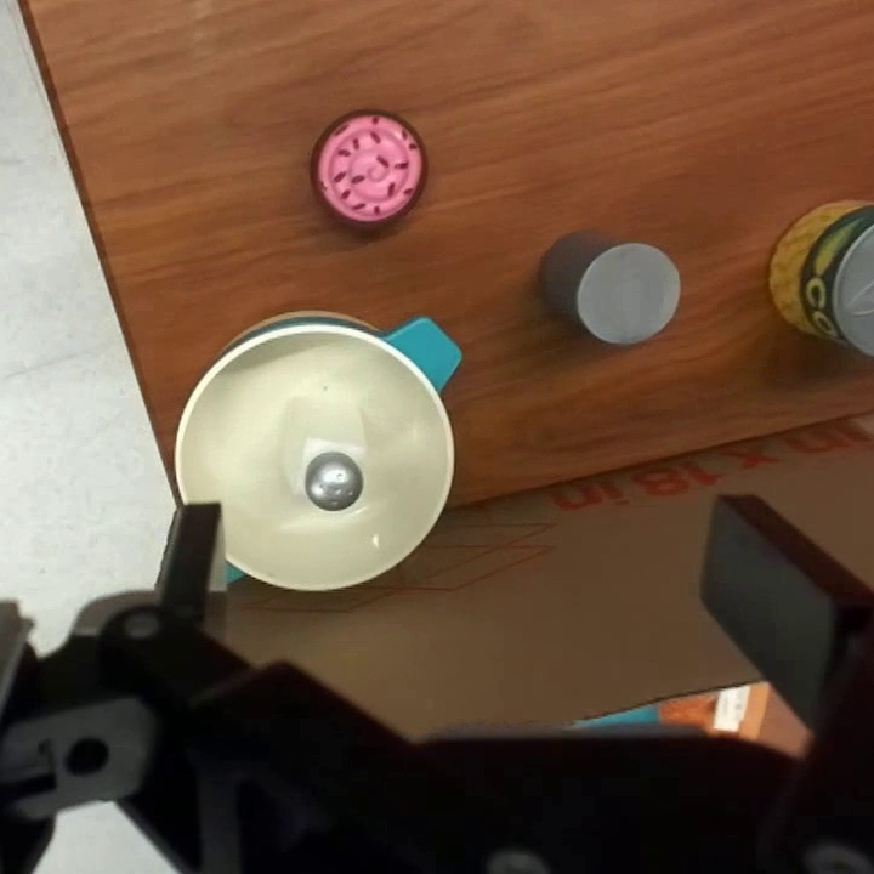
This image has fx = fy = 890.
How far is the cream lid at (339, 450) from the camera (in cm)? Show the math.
True size ≈ 12.3 cm
Endpoints: (175, 448), (454, 453)
Apparent size = sqrt((454 - 175)^2 + (453 - 448)^2) = 279 px
Distance = focal length * true size / apparent size = 890 * 12.3 / 279 = 39.2 cm
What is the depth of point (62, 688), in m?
0.111
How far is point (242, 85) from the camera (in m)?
0.404
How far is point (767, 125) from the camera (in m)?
0.409
